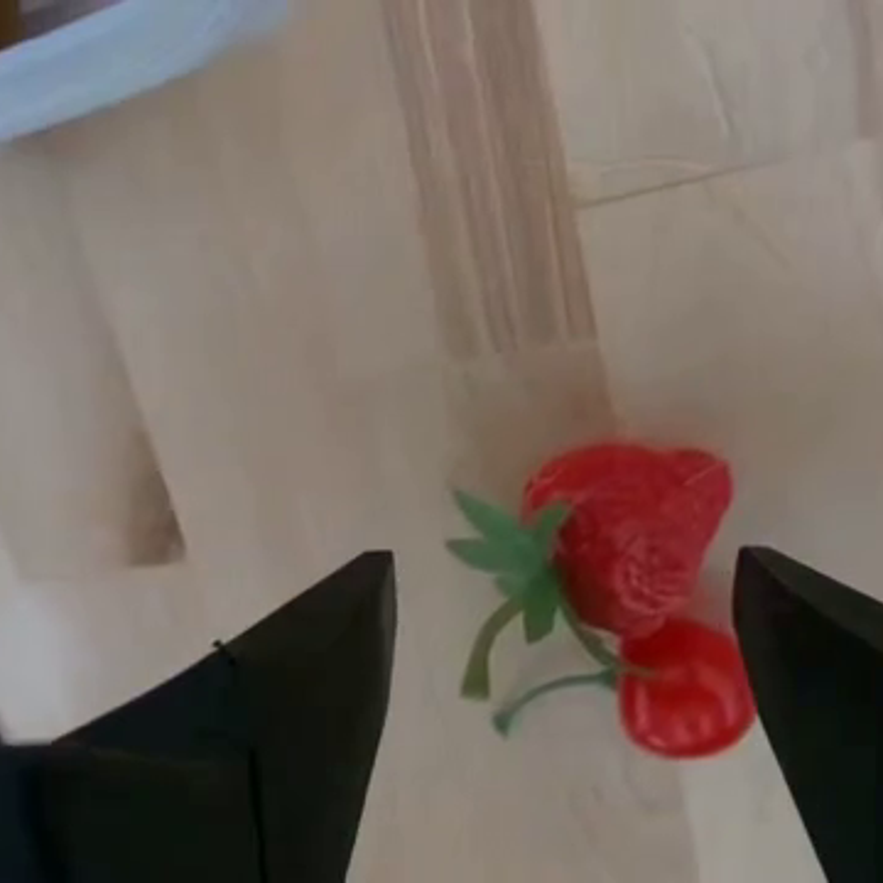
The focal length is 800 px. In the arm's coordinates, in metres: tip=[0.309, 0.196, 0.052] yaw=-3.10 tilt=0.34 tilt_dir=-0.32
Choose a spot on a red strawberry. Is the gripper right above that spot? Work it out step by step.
Red strawberry: pixel (648, 499)
Going straight down, the gripper lands at: (598, 532)
Offset right in the picture ≈ 0.007 m
Offset up in the picture ≈ 0.005 m
Picture right, in the arm's axes = (cos(yaw), sin(yaw)) = (cos(-3.10), sin(-3.10)) = (-0.999, -0.042)
Picture up, in the arm's axes = (-sin(yaw), cos(yaw)) = (0.042, -0.999)
Move = offset right * picture right + offset up * picture up = 0.007 * (-0.999, -0.042) + 0.005 * (0.042, -0.999) = (-0.007, -0.005) m
New position = tip + move = (0.309, 0.196) + (-0.007, -0.005) = (0.302, 0.191) m
Distance to move = sqrt((-0.007)^2 + (-0.005)^2) = 0.009 m
Lined up (within 0.02 m)? 0.009 < 0.02, so yes
